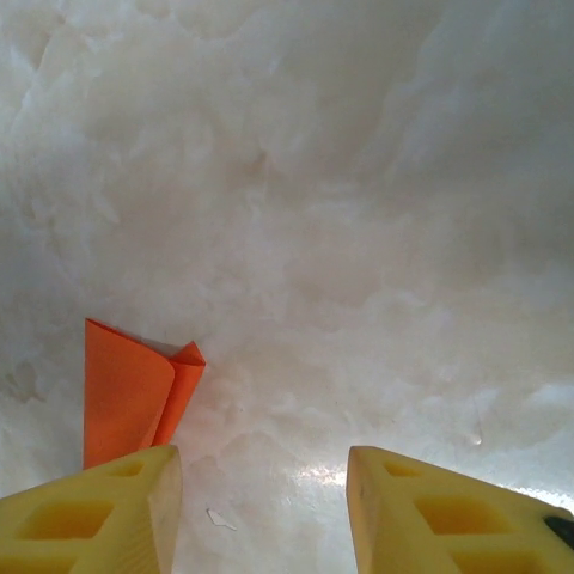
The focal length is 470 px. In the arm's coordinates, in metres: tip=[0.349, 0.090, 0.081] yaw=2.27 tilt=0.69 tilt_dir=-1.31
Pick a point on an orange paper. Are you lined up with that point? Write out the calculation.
Orange paper: pixel (138, 391)
Where the gripper would land, going straight down: (396, 372)
Gap right in the picture ≈ -0.124 m
Gap up in the picture ≈ -0.034 m
Picture right, in the arm's axes = (cos(yaw), sin(yaw)) = (cos(2.27), sin(2.27)) = (-0.644, 0.765)
Picture up, in the arm's axes = (-sin(yaw), cos(yaw)) = (-0.765, -0.644)
Move = gap right * picture right + gap up * picture up = -0.124 * (-0.644, 0.765) + (-0.034) * (-0.765, -0.644) = (0.106, -0.073) m
Target = tip + move = (0.349, 0.090) + (0.106, -0.073) = (0.455, 0.017) m
Distance to move = sqrt(0.106^2 + (-0.073)^2) = 0.129 m
Lined up (within 0.02 m)? 0.129 >= 0.02, so no
